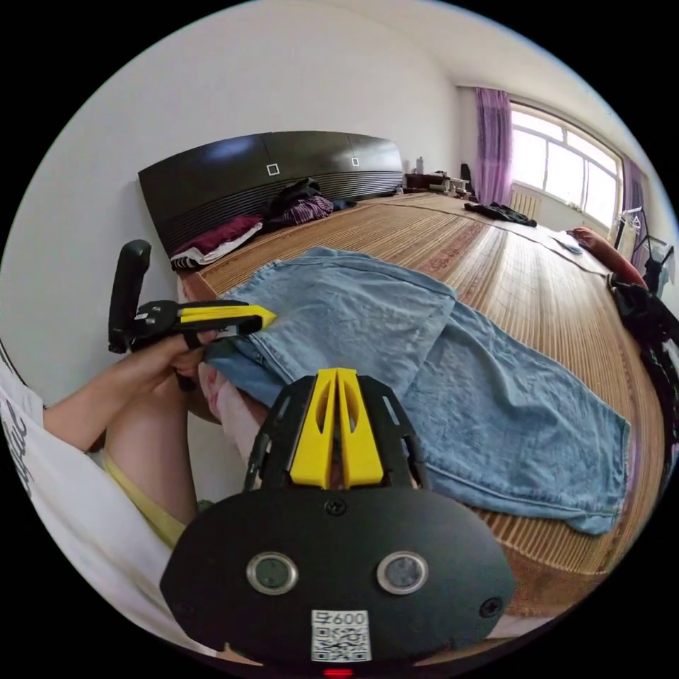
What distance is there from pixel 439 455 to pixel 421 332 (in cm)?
12.9

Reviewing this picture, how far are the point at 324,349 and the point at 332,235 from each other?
487mm

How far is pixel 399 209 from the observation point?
755mm

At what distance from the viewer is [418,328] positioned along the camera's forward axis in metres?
0.216

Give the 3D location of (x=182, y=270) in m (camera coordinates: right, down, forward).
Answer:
(-0.635, -0.326, 0.628)

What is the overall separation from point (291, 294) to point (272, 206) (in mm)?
808

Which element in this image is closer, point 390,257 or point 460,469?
point 460,469

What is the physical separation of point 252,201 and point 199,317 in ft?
3.406

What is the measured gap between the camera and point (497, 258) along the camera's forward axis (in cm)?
38.4

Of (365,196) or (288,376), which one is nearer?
(288,376)

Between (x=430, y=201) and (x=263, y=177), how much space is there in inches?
37.49

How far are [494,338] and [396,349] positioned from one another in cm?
14.7

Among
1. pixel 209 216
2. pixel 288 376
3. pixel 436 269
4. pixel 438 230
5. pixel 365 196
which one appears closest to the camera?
pixel 288 376

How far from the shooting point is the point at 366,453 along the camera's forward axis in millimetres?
66

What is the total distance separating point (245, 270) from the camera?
1.511 feet

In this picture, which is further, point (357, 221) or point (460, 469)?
point (357, 221)

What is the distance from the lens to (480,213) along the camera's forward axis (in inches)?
28.82

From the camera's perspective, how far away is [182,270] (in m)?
0.632

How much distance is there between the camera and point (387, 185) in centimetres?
134.1

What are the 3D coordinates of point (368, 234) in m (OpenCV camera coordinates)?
(0.086, -0.343, 0.531)

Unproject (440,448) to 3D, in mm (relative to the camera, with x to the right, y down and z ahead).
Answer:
(85, 82, 147)

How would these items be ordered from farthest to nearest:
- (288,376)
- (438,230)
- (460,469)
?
1. (438,230)
2. (288,376)
3. (460,469)

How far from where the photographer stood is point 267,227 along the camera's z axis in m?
0.744
